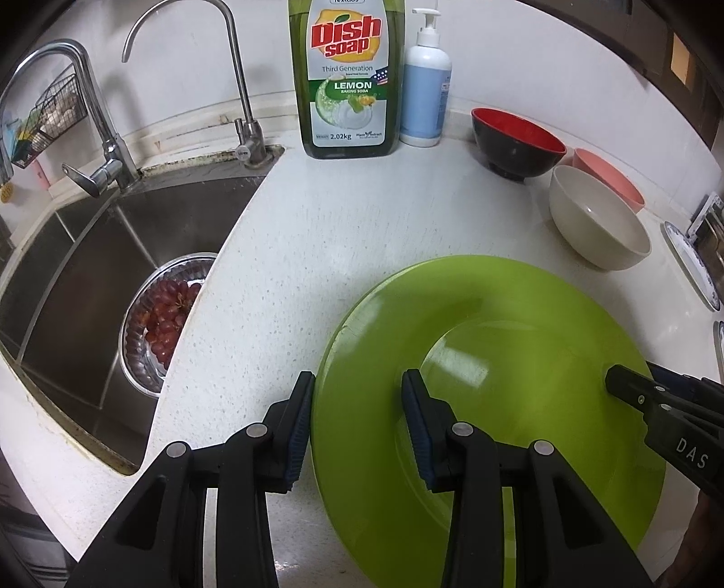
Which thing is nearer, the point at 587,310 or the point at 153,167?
the point at 587,310

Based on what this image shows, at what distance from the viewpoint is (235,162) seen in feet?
0.978

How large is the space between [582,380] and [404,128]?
300mm

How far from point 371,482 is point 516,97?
1.400ft

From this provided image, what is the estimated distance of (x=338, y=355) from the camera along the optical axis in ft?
0.381

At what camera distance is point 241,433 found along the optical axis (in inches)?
2.93

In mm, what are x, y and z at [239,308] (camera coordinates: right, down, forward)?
(-73, 0, 161)

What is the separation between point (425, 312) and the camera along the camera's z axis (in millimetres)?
138

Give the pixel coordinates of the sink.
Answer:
(91, 272)

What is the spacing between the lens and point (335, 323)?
15.6 centimetres

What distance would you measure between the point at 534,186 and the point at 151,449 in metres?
0.414

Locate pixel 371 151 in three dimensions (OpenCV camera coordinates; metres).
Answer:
(0.013, -0.164, 0.257)

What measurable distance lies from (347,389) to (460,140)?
353mm

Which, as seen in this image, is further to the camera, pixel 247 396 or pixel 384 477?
pixel 247 396

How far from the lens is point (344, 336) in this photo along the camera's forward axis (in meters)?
0.121

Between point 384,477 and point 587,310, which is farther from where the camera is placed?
point 587,310

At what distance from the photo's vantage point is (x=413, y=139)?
0.274m

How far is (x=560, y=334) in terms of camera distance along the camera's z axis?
138 mm

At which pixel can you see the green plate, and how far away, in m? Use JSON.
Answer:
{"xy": [489, 362], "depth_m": 0.134}
